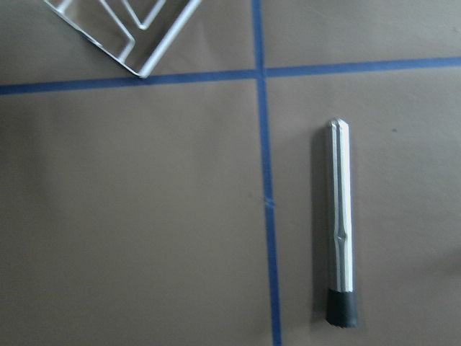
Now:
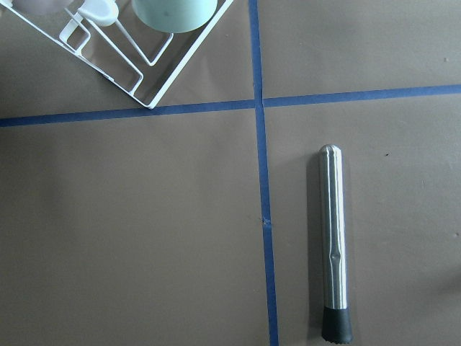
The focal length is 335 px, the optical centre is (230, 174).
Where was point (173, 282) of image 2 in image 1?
[167, 267]
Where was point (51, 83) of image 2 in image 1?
[30, 49]
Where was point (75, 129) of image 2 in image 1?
[58, 100]
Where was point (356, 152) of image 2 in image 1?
[362, 127]
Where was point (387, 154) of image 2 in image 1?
[394, 130]
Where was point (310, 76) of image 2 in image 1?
[316, 44]
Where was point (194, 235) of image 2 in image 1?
[191, 215]
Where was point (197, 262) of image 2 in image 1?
[194, 245]
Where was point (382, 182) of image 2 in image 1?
[390, 158]
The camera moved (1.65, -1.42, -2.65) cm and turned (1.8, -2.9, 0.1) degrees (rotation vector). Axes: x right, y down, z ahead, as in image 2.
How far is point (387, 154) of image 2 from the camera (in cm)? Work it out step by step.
In image 1: (394, 130)
Lens distortion: small
Corrected for the turn = (394, 130) rotated by (-1.8, 2.9, -0.1) degrees = (415, 139)
Shift in x = 415 - 387 = 28 px
Pixels from centre = 415 - 230 = 185 px
Depth = (focal length · move right - pixels from centre · move ahead) / shift = (335 · 1.65 - 185 · (-2.65)) / 28 = (552.75 - (-490.25)) / 28 = 1043 / 28 = 37.2 cm
